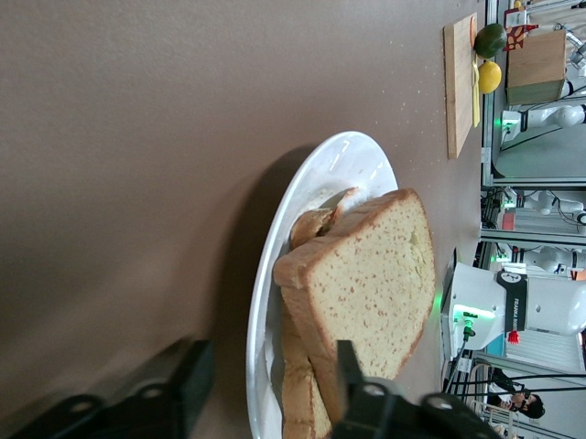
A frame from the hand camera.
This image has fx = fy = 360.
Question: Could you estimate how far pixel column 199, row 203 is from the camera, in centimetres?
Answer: Relative to the camera, pixel column 199, row 203 sits at a depth of 16.1 cm.

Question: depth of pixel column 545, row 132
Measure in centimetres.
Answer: The depth of pixel column 545, row 132 is 217.5 cm.

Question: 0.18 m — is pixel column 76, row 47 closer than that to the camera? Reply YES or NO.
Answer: YES

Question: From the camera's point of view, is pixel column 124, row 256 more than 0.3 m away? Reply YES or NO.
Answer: NO

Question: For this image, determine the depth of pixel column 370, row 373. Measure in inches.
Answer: Relative to the camera, pixel column 370, row 373 sits at a depth of 7.8 in.

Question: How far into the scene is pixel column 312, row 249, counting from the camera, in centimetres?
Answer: Pixel column 312, row 249 lies at roughly 18.1 cm from the camera.

